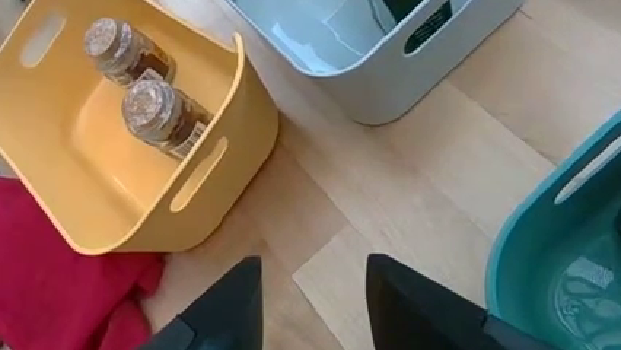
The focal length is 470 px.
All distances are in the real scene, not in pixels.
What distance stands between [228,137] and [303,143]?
0.07 meters

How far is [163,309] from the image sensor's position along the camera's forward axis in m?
0.30

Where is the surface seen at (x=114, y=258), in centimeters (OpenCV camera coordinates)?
(-12.8, 5.5, 29.5)

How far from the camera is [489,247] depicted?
0.24 metres

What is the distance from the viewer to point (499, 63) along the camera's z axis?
272mm

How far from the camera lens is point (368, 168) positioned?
28.1cm

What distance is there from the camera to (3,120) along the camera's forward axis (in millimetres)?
326

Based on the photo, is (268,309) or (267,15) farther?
(267,15)

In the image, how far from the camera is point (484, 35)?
272mm

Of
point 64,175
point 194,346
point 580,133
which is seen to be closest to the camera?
point 194,346

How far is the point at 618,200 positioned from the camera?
0.22 metres

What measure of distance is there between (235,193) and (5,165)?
265 millimetres

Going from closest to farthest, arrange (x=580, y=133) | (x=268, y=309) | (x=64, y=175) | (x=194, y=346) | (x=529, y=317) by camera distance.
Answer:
1. (x=194, y=346)
2. (x=529, y=317)
3. (x=580, y=133)
4. (x=268, y=309)
5. (x=64, y=175)

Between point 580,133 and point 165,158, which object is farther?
point 165,158

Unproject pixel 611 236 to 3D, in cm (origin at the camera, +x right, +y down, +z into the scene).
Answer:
(13.4, 2.8, 22.2)

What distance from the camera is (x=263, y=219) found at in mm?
296

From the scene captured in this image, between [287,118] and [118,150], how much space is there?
0.14 meters

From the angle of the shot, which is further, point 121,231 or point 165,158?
point 165,158

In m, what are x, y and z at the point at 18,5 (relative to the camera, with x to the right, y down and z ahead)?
(-0.314, -0.183, 0.486)

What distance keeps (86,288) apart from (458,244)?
225mm

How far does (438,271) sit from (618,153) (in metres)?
0.10

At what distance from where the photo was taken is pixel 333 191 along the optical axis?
285 mm

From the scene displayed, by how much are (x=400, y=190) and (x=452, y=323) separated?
0.20m
